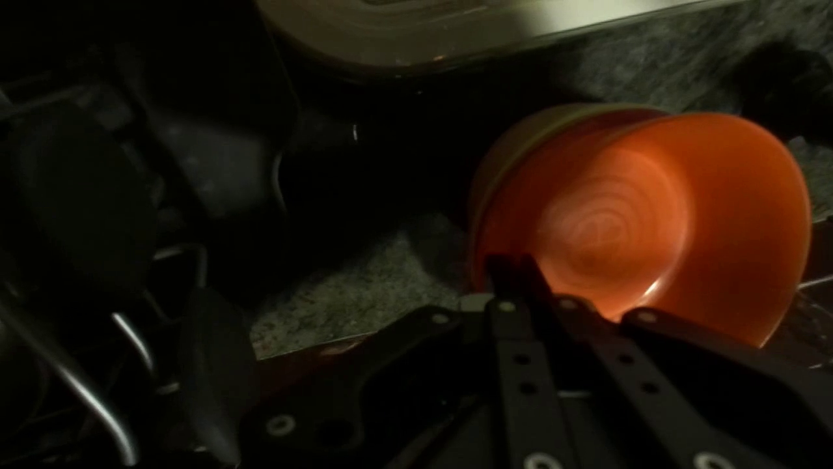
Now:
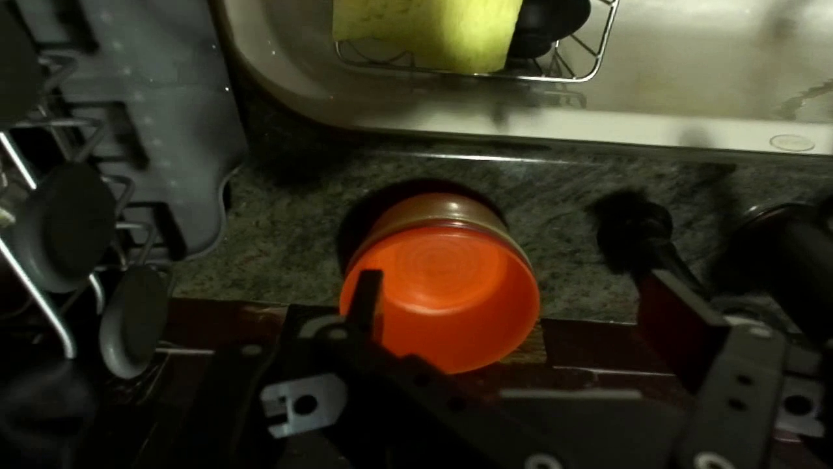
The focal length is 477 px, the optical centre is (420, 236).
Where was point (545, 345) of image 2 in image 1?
hidden
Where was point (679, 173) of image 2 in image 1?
[829, 0]
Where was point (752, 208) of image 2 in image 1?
out of view
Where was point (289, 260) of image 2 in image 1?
[367, 268]
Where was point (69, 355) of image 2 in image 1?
[129, 461]
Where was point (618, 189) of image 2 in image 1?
[760, 44]
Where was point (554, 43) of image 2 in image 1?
out of view
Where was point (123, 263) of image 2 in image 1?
[164, 318]
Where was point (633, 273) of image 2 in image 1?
[823, 135]
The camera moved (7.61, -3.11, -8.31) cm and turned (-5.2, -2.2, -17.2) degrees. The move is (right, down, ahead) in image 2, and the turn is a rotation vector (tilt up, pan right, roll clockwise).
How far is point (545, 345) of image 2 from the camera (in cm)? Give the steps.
Match in image 1: hidden, so can't triangulate
Depth by eye ≈ 36.1 cm
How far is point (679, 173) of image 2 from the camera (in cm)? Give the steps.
Match in image 1: (829, 0)
Lens distortion: small
With the camera's turn undone = (829, 0) rotated by (5.2, 2.2, 17.2) degrees = (942, 82)
Parallax in x = 942 - 679 = 263 px
Pixels from centre = 942 - 420 = 522 px
Depth = (focal length · move right - pixels from centre · move ahead) / parallax = (477 · 7.61 - 522 · (-8.31)) / 263 = (3629.97 - (-4337.82)) / 263 = 7967.79 / 263 = 30.3 cm
